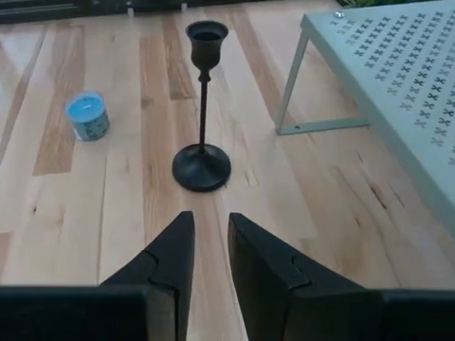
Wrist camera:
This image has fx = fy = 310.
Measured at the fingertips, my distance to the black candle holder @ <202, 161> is 24.2 cm.
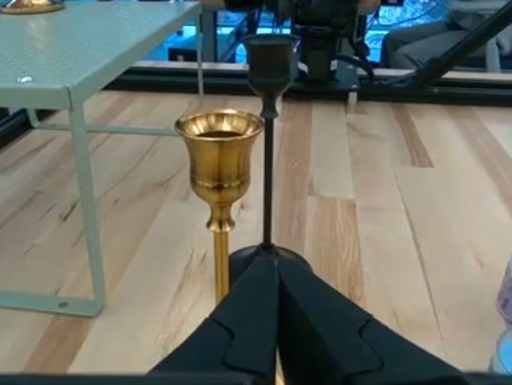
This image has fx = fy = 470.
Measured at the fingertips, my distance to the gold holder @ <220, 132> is 8.8 cm.
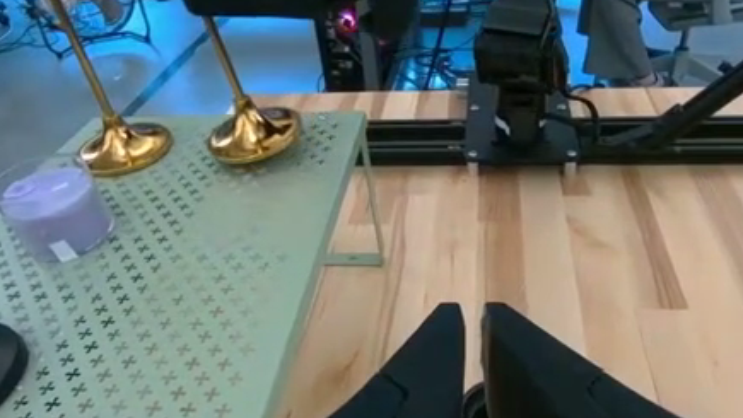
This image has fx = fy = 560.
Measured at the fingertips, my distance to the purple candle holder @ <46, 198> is 30.4 cm.
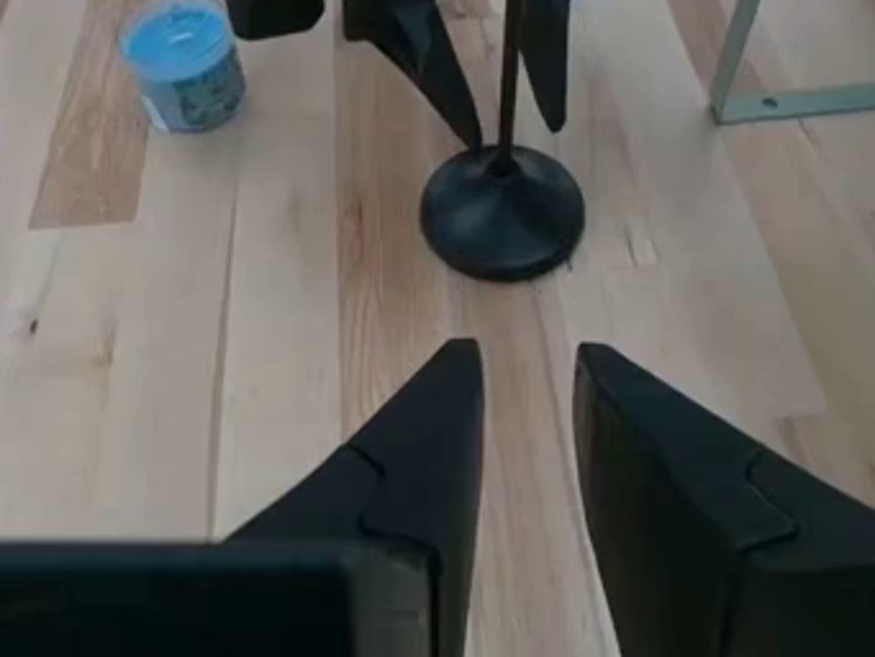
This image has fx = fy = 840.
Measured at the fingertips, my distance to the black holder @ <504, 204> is 23.0 cm.
